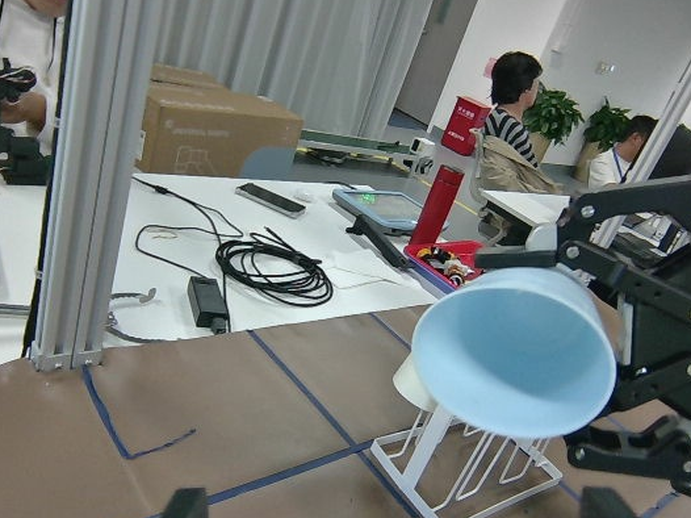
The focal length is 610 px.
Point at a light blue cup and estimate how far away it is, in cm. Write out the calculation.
Position in the image: (514, 355)
Edges: (436, 399), (598, 318)
Size in the image = √((598 - 436)² + (399 - 318)²) = 181 px
Physical size ≈ 9.2 cm
Distance from the camera = focal length · physical size / size in the image = 610 · 9.2 / 181 = 31.0 cm
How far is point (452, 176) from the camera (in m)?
1.436
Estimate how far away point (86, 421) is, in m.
0.605
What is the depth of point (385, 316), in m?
1.009
